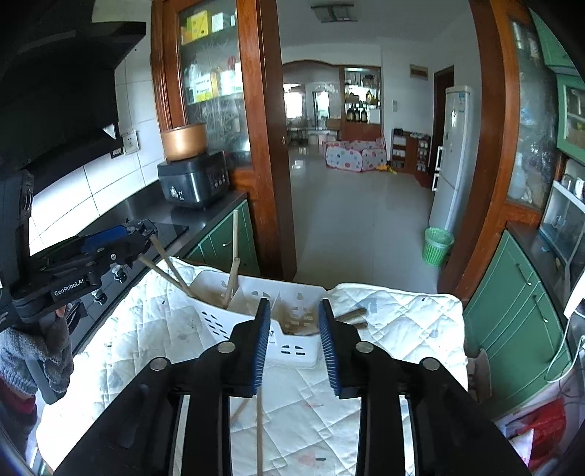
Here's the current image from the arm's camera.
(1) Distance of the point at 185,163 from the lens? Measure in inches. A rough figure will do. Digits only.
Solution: 32
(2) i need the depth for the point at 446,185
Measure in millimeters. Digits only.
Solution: 1556
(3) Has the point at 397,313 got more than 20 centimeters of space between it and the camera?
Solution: yes
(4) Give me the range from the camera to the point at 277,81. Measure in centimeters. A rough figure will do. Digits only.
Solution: 89
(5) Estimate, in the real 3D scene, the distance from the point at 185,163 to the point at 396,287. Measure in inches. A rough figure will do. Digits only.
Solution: 60
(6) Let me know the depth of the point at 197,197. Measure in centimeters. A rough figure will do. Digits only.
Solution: 88
